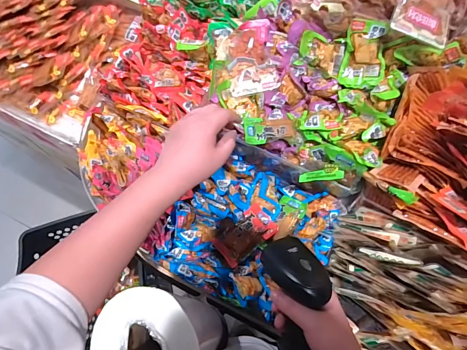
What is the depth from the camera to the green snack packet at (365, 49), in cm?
52.9
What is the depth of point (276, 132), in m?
0.531
